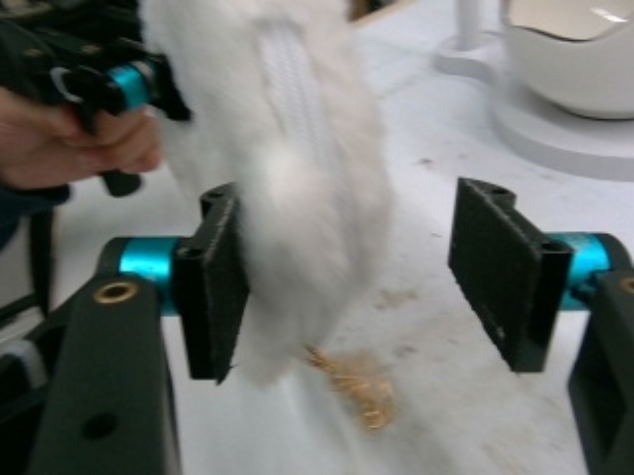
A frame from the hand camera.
(1) Is the distance from the camera to the surface at <143, 161> smaller than the distance from the camera to the surface at <375, 60>? Answer yes or no.
Solution: Yes.
(2) Depth to the surface at <125, 208>, please.
Solution: Roughly 14.3 inches.
(3) please estimate depth for the surface at <127, 208>
Solution: Roughly 14.2 inches.
(4) Give me the direct distance from the surface at <143, 161> to the surface at <143, 299>.
Solution: Roughly 9.1 inches.
(5) Which of the surface at <395, 38> or the surface at <143, 299> is the shorter distance from the camera?
Solution: The surface at <143, 299>.
(6) The surface at <127, 208> is how far from the surface at <375, 60>?
Solution: Roughly 11.2 inches.
(7) How far is the surface at <450, 20> from me, looking through this camera?
Solution: Roughly 18.5 inches.
